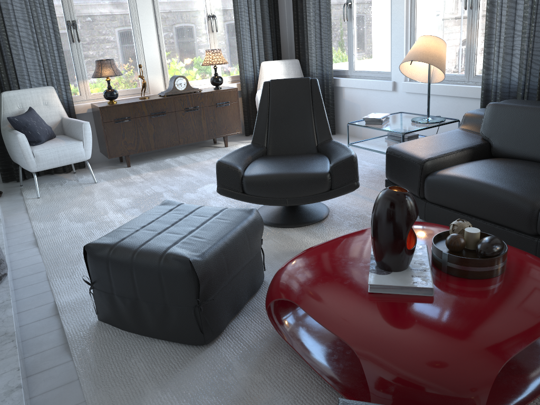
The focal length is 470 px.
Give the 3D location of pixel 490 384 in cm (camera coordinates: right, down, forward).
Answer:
(56, 51, 118)

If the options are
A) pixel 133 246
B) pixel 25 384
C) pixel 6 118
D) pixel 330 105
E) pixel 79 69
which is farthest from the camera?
pixel 330 105

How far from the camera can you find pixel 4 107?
3944 millimetres

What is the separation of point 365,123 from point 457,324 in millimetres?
2378

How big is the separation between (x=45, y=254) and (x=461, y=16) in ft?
11.2

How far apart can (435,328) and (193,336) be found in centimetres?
90

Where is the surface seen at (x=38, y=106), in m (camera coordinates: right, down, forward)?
(-2.04, -0.68, 4.11)

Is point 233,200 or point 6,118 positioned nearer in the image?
point 233,200

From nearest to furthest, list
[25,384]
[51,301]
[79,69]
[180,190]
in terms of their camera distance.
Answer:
[25,384] → [51,301] → [180,190] → [79,69]

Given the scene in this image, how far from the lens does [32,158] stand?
12.1 feet

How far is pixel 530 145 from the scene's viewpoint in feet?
8.46

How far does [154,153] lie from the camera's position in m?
4.96

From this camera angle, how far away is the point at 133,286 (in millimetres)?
1804

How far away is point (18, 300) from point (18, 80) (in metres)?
2.60

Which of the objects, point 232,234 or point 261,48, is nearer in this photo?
point 232,234

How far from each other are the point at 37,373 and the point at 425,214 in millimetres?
2007

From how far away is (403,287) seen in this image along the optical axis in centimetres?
147

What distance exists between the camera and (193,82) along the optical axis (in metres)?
5.08

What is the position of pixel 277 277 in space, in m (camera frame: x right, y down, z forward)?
(0.03, 0.35, 1.75)

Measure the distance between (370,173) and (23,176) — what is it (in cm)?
313

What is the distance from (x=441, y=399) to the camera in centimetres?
117

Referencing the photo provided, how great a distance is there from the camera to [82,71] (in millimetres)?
4481

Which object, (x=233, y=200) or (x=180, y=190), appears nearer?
(x=233, y=200)
